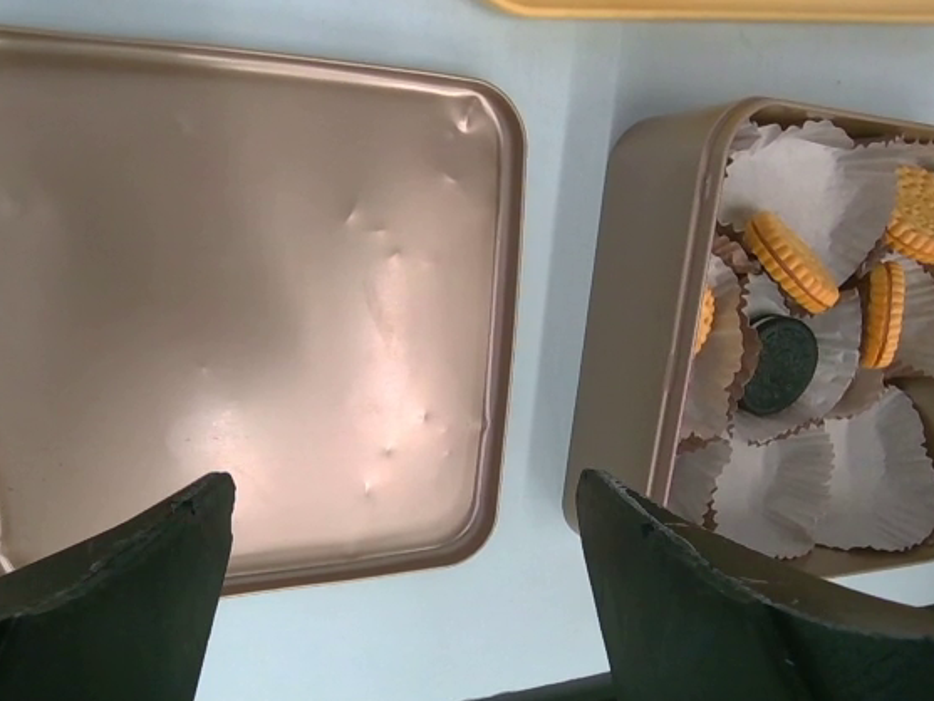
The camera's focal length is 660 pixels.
What direction, left or right, puts the gripper in line with the orange cookie at <783, 255>?
right

Determine if the end effector, advanced 30 centimetres along its pointing direction, would still be short of the orange cookie at <783, 255>. Answer yes or no.
No.

